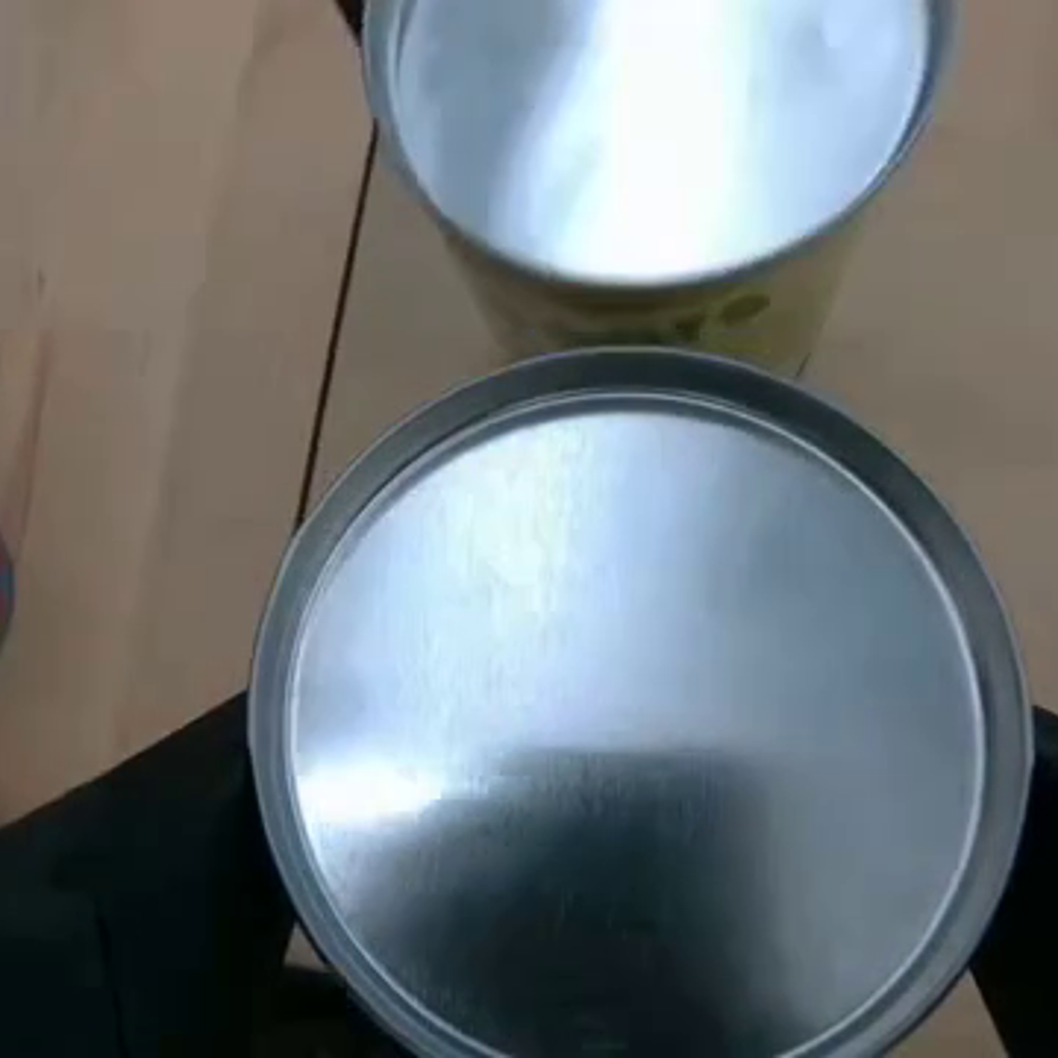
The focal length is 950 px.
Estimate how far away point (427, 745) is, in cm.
7.8
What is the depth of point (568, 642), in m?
0.08
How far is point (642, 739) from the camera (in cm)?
7.8
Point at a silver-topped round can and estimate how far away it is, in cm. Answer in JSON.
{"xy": [639, 715], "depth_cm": 7.8}
